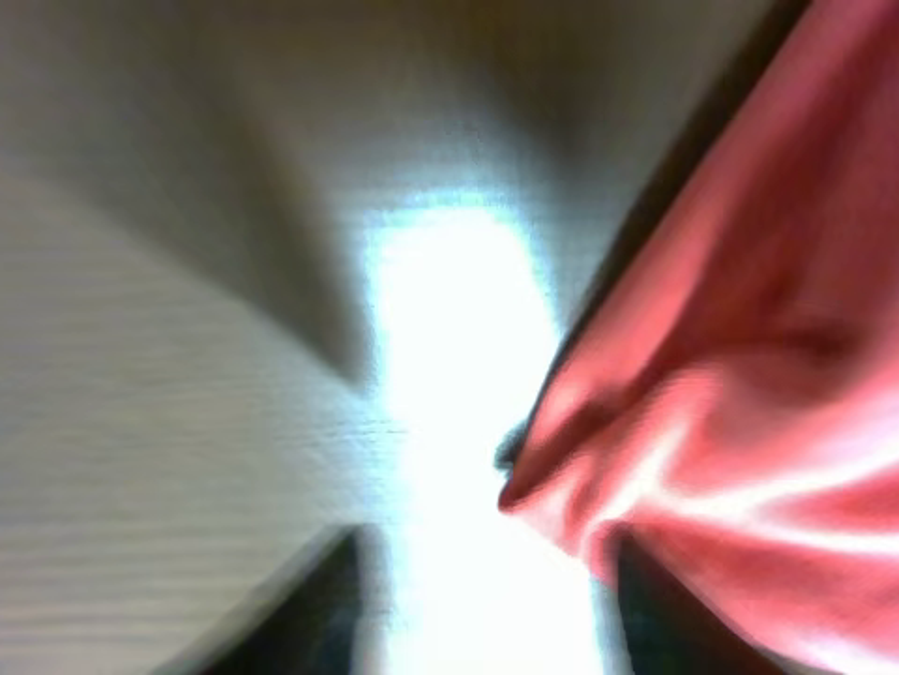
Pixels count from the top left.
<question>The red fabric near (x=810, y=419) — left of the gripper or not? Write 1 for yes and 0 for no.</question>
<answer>0</answer>
